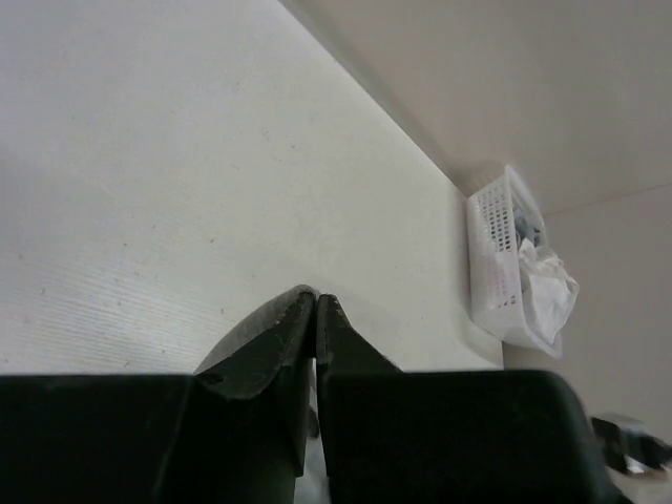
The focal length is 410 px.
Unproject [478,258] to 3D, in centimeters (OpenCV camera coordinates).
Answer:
(29.1, 0.2, 79.2)

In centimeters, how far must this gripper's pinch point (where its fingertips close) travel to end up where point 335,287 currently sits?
34.1

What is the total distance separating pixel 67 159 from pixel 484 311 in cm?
67.7

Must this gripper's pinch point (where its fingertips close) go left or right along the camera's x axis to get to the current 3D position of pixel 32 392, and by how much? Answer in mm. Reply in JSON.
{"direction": "left", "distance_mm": 19}

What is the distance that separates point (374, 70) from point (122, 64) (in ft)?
1.378

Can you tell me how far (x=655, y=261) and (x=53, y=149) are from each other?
96.2 centimetres

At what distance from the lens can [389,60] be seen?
0.636 meters

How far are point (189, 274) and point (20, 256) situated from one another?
0.120 meters

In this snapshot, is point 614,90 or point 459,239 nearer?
point 614,90

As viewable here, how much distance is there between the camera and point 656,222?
799mm

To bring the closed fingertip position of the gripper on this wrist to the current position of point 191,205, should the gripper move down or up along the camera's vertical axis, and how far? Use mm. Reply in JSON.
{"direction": "up", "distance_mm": 64}

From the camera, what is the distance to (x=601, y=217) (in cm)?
87.5

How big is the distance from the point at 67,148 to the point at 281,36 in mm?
327

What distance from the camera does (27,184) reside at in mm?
273

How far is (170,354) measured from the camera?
0.322 metres

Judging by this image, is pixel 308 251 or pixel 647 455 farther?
pixel 308 251

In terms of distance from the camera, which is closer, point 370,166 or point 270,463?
point 270,463

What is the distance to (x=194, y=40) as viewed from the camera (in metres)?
0.409

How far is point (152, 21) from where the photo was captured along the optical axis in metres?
0.375

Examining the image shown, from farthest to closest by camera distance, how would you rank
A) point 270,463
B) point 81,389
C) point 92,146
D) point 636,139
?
point 636,139
point 92,146
point 270,463
point 81,389

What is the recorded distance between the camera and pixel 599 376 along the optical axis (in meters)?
0.770

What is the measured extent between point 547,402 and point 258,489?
0.047 metres

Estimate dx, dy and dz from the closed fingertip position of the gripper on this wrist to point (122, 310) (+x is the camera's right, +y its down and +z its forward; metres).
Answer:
(-0.148, 0.022, 0.152)

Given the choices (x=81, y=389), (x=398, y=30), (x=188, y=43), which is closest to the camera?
(x=81, y=389)

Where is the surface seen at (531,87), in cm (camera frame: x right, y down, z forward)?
(32.7, -27.3, 65.0)

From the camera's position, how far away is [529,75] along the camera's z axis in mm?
630

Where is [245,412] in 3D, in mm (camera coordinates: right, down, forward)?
(-9, 17, 44)
